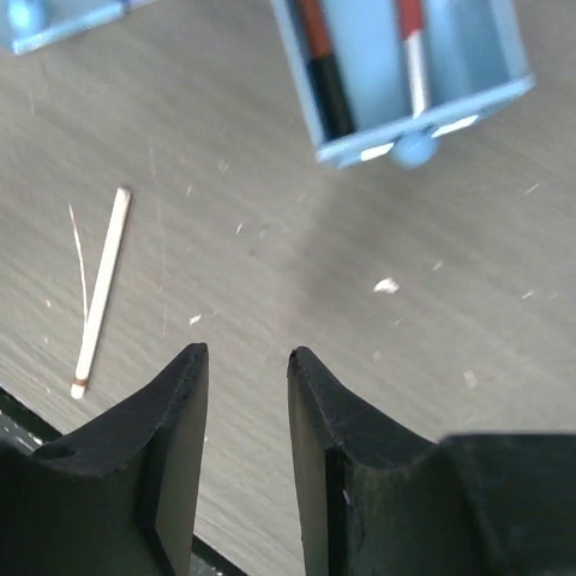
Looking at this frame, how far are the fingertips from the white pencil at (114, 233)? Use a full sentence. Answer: The Euclidean distance from the gripper fingertips to the white pencil at (114, 233) is 169 mm.
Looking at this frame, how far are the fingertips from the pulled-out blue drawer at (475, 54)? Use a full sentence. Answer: The Euclidean distance from the gripper fingertips to the pulled-out blue drawer at (475, 54) is 161 mm.
